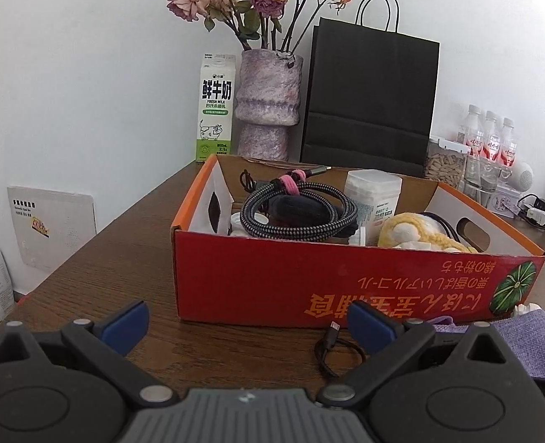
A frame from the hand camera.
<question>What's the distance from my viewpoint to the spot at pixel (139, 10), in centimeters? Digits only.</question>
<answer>60.5</answer>
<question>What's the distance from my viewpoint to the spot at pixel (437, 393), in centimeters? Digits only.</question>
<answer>5.4</answer>
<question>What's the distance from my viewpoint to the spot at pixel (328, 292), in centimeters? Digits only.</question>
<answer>19.8</answer>
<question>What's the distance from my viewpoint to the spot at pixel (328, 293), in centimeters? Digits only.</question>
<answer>19.9</answer>
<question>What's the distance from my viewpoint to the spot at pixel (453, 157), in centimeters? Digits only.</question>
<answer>58.6</answer>
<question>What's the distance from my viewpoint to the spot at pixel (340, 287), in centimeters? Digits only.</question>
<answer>19.8</answer>
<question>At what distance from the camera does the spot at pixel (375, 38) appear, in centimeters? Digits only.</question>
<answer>52.4</answer>
